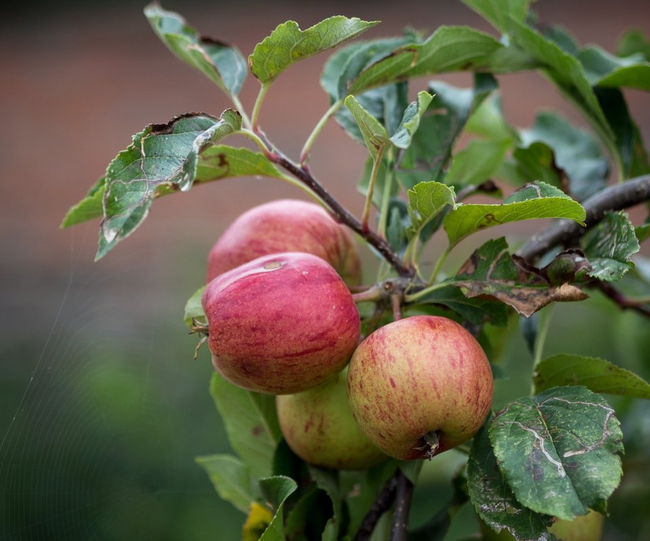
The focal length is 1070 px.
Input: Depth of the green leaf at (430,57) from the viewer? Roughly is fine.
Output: 21 inches
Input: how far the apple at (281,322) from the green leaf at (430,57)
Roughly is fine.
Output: 7 inches
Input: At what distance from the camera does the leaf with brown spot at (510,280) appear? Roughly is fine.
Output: 19 inches
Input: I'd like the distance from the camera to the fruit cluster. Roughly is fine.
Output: 18 inches
